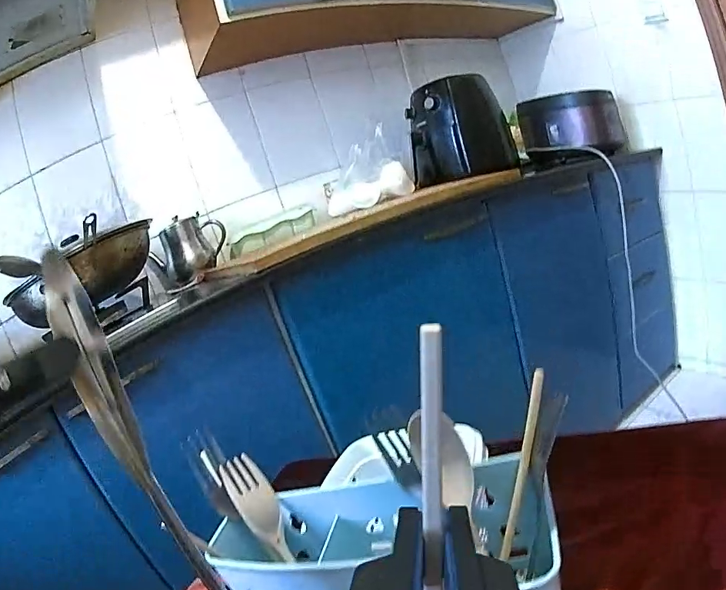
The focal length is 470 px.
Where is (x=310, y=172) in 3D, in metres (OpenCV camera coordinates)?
(-0.150, -0.342, 1.278)

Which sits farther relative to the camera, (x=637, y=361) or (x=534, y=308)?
(x=637, y=361)

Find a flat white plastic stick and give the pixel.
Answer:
(431, 422)

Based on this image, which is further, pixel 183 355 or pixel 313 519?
pixel 183 355

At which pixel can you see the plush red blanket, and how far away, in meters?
[681, 528], 0.262 meters

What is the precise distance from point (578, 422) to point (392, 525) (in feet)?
3.404

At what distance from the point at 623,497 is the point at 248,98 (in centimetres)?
123.7

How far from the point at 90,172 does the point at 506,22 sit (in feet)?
4.358

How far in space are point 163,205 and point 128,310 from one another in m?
0.354

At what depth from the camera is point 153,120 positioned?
3.519ft

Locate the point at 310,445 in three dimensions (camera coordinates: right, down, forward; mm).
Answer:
(-91, 247, 756)

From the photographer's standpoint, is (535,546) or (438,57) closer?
(535,546)

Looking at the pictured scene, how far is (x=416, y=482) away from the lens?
0.237 meters

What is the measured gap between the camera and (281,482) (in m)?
0.550

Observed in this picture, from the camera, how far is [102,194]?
1.024 metres

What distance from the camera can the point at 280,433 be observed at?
73.1cm

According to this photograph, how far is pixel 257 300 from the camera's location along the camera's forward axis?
0.711 metres

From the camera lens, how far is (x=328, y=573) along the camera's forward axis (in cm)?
19.2

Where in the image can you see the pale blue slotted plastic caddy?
(249, 578)

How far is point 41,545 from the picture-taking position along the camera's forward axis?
0.530 m
